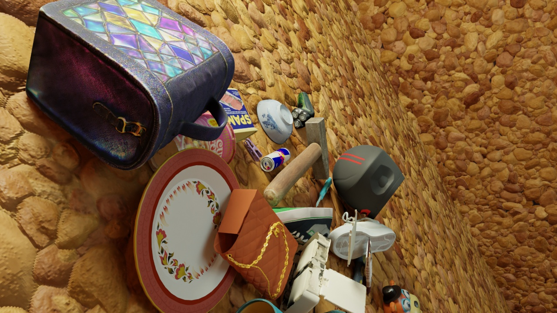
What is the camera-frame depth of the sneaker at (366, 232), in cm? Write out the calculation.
Opposite edges: (328, 236), (396, 236)
Actual size across the view ≈ 17.1 cm
Size in pixels = 396 - 328 = 68 px
Focal length ≈ 400 px
Distance from the camera = focal length * actual size / size in pixels = 400 * 17.1 / 68 = 100.6 cm
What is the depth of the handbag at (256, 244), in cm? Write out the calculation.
Opposite edges: (234, 189), (273, 299)
Actual size across the view ≈ 18.5 cm
Size in pixels = sqrt((273 - 234)^2 + (299 - 189)^2) = 117 px
Distance from the camera = focal length * actual size / size in pixels = 400 * 18.5 / 117 = 63.2 cm
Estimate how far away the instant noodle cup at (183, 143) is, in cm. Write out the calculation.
Opposite edges: (148, 161), (235, 152)
Actual size across the view ≈ 13.1 cm
Size in pixels = sqrt((235 - 148)^2 + (161 - 152)^2) = 87 px
Distance from the camera = focal length * actual size / size in pixels = 400 * 13.1 / 87 = 60.2 cm
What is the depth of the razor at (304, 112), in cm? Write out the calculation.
Opposite edges: (298, 94), (304, 126)
Actual size across the view ≈ 8.9 cm
Size in pixels = sqrt((304 - 298)^2 + (126 - 94)^2) = 33 px
Distance from the camera = focal length * actual size / size in pixels = 400 * 8.9 / 33 = 107.9 cm
